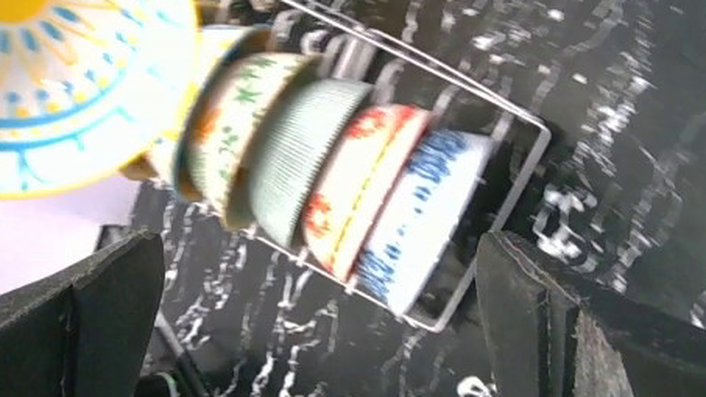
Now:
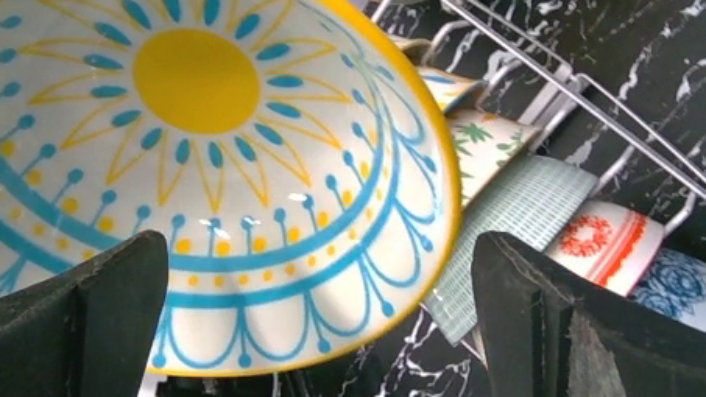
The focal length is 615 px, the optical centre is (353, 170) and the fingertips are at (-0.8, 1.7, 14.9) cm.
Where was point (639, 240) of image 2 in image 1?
[409, 119]
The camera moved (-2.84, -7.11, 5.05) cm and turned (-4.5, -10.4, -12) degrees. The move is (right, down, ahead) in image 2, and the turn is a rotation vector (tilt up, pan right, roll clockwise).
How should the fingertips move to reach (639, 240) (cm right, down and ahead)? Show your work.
Match in image 1: (409, 119)
Lens distortion: small
Without the rotation = (409, 119) rotated by (4.5, 10.4, 12) degrees = (540, 93)
Disparity in y = 93 - 240 = -147 px
Pixels from centre = 93 - 170 = -77 px
Depth = (focal length × move down - pixels from centre × move ahead) / disparity = (615 × (-7.11) - (-77) × 5.05) / (-147) = (-4372.65 - (-388.85)) / (-147) = -3983.8 / (-147) = 27.1 cm
Right of the camera = (x - centre x) × depth / focal length = (639 - 353) × 27.1 / 615 = 12.6 cm
Down from the camera = (y - centre y) × depth / focal length = (240 - 170) × 27.1 / 615 = 3.1 cm
Offset = (right, down, depth) - fingertips = (12.6, 3.1, 27.1) - (-0.8, 1.7, 14.9) = (13.4, 1.4, 12.2) cm
Would closing now pinch that exact spot? no
